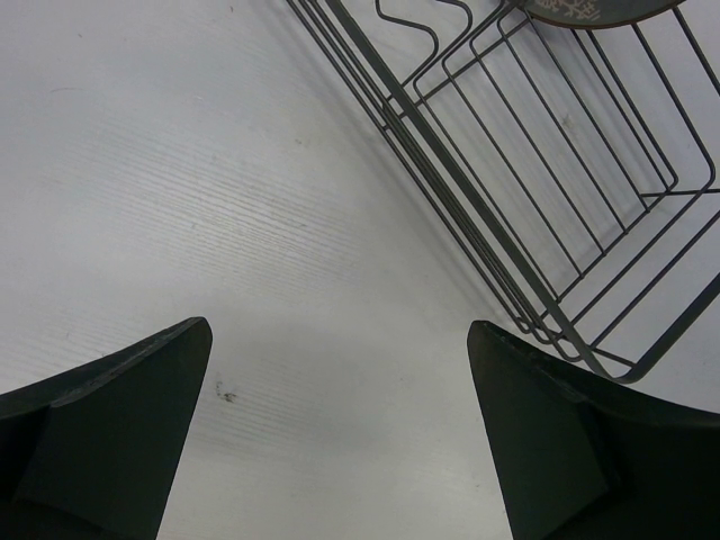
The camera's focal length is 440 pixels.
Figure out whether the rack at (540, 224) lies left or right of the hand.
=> Right
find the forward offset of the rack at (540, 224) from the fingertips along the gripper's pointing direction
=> 18.5 centimeters
